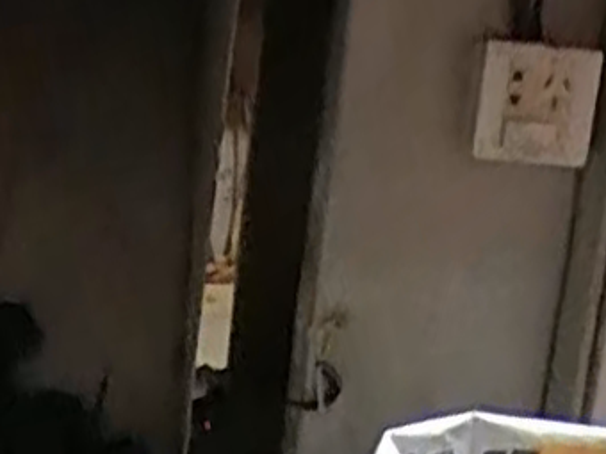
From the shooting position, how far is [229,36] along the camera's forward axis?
950 millimetres

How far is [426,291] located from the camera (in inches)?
41.49

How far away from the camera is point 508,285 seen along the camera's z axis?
44.24 inches

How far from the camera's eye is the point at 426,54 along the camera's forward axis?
0.963 m

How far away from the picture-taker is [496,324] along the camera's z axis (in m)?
1.127

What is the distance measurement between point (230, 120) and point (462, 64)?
0.646 ft

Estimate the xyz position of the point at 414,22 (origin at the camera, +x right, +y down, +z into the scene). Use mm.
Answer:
(87, -161, 944)

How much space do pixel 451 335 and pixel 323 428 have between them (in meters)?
0.176

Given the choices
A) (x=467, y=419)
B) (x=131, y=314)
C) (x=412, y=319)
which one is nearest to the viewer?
(x=467, y=419)

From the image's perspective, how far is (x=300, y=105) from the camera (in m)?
1.098

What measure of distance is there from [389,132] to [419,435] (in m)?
0.269

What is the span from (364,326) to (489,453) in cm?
20.9

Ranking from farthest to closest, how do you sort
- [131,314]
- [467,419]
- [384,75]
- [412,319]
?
1. [131,314]
2. [412,319]
3. [384,75]
4. [467,419]

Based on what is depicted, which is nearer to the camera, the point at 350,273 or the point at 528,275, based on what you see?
the point at 350,273

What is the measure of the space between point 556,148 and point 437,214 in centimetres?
16.8

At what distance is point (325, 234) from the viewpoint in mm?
944

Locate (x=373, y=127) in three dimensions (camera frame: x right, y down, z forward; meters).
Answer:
(0.056, -0.079, 0.951)

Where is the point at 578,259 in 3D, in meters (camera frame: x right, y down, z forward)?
(0.214, 0.025, 0.938)

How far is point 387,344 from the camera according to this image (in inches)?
40.61

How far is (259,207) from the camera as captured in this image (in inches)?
42.11

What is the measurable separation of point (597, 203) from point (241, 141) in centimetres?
29.7

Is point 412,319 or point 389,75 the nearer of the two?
point 389,75
